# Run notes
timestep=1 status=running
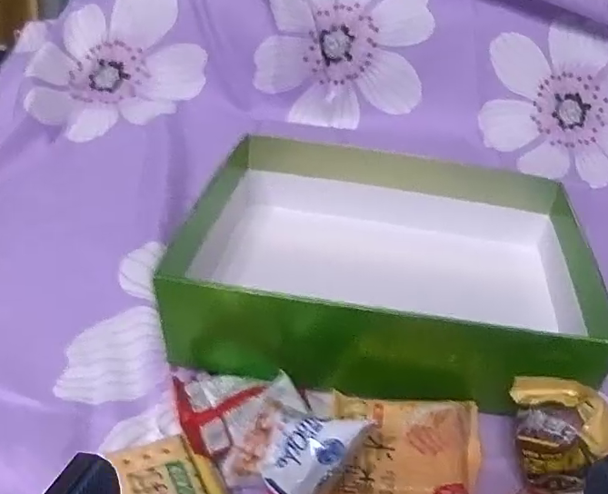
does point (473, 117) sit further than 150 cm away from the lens no
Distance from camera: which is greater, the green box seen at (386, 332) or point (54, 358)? It's point (54, 358).
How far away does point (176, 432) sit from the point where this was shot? Looks like 30.7 cm.
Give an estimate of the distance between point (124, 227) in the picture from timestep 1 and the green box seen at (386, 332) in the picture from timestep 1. About 26.2 cm, straight-line.
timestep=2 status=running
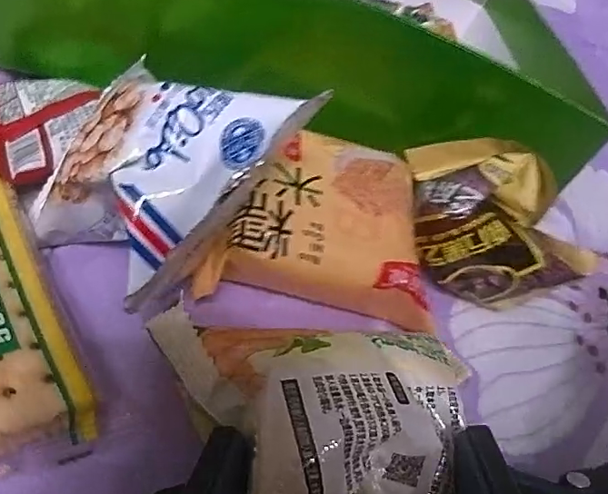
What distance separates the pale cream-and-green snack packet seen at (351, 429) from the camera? 10.9 cm or so.
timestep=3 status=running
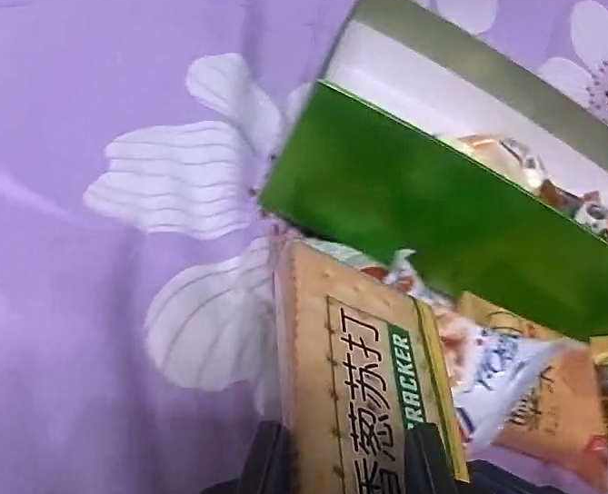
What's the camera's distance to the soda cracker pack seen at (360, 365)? Around 13.8 cm.
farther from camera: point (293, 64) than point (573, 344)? yes
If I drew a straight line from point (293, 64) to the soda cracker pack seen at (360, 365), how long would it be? The distance is about 28.6 cm.
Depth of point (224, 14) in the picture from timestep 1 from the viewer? 64.9 cm from the camera.
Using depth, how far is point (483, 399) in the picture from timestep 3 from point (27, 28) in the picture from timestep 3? It comes to 30.6 cm.
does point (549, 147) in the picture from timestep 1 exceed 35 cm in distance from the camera yes
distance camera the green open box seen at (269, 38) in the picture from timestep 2 Its depth is about 19.3 cm.
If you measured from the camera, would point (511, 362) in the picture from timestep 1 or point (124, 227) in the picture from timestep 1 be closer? Looks like point (511, 362) in the picture from timestep 1.
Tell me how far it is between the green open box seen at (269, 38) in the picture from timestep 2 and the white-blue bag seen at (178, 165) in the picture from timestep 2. Estimated: 8.1 cm.
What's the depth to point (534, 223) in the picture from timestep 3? 23.3 cm.
